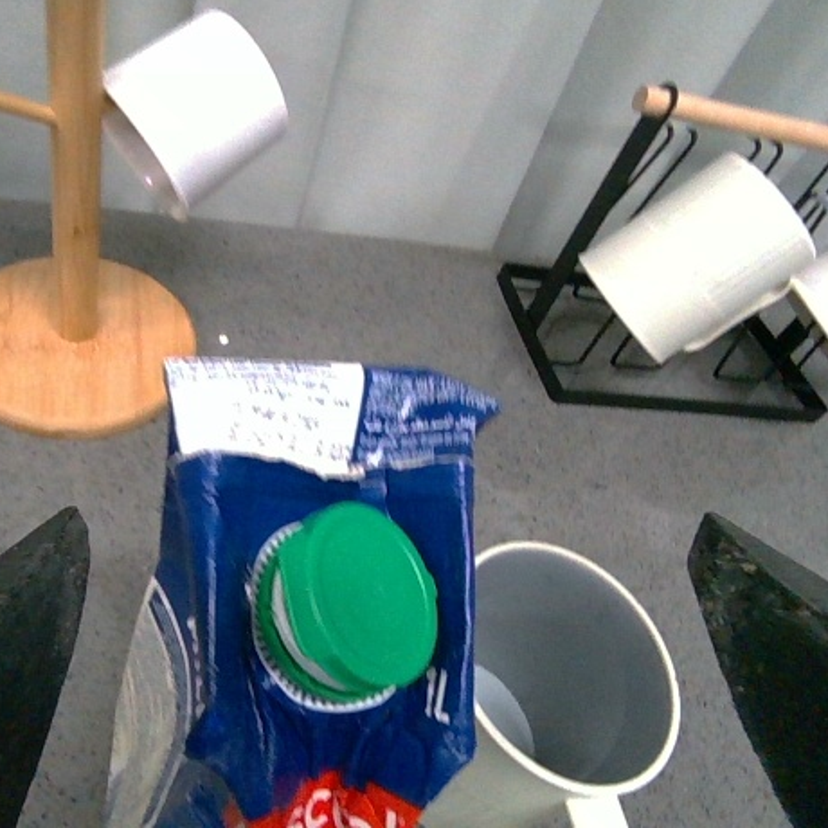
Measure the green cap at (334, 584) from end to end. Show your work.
Physical size ≈ 2.8 cm
Edges: (303, 521), (386, 686)
Size in pixels = sqrt((386 - 303)^2 + (686 - 521)^2) = 185 px
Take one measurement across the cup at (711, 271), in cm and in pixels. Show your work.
Physical size ≈ 8.7 cm
Edges: (661, 199), (744, 319)
Size in pixels = sqrt((744 - 661)^2 + (319 - 199)^2) = 146 px
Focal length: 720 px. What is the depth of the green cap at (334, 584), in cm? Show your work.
Depth = focal length * physical size / size in pixels = 720 * 2.8 / 185 = 10.9 cm
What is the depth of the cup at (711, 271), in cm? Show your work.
Depth = focal length * physical size / size in pixels = 720 * 8.7 / 146 = 42.9 cm
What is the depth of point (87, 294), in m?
0.36
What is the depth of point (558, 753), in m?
0.27
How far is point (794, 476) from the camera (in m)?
0.48
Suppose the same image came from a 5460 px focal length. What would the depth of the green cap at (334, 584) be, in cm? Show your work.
Depth = focal length * physical size / size in pixels = 5460 * 2.8 / 185 = 82.6 cm
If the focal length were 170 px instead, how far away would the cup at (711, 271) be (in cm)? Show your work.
Depth = focal length * physical size / size in pixels = 170 * 8.7 / 146 = 10.1 cm
